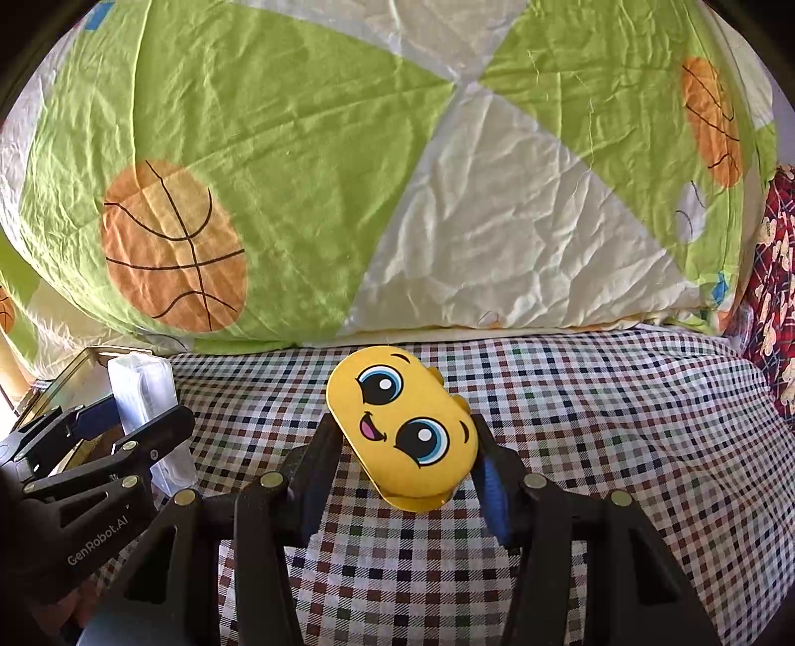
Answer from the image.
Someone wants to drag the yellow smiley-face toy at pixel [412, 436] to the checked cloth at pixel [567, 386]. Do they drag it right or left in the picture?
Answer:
right
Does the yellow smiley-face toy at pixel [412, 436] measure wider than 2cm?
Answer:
yes
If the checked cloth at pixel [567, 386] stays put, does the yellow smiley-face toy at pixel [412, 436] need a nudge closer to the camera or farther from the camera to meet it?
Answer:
farther
